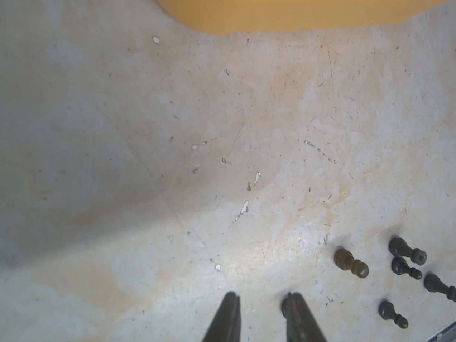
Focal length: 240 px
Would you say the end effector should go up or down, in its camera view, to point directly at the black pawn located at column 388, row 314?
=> down
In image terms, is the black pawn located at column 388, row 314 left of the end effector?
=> no
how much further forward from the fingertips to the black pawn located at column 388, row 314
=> approximately 7.4cm
